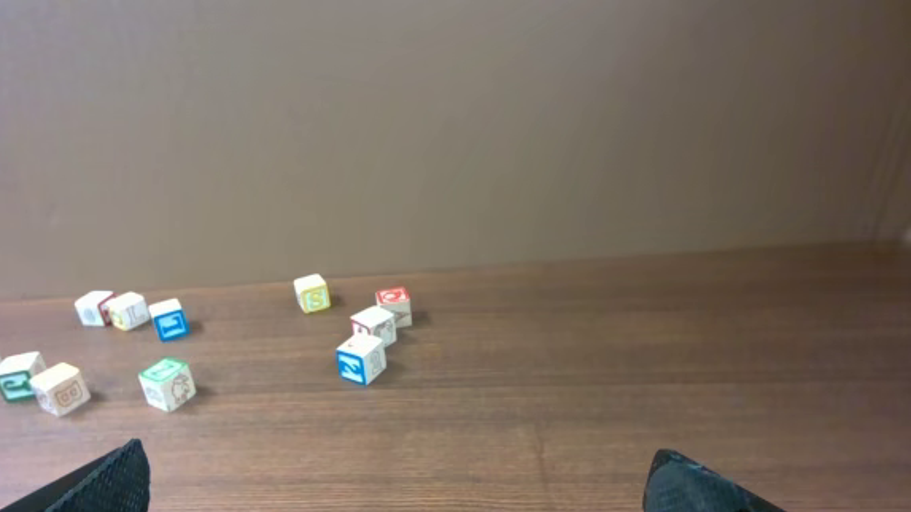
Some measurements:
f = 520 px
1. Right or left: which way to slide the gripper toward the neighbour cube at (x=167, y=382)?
Left.
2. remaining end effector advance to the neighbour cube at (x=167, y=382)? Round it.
Roughly 0.28 meters.
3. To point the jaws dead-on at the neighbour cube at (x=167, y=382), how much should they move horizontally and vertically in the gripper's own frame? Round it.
Left by 0.19 meters / down by 0.18 meters.
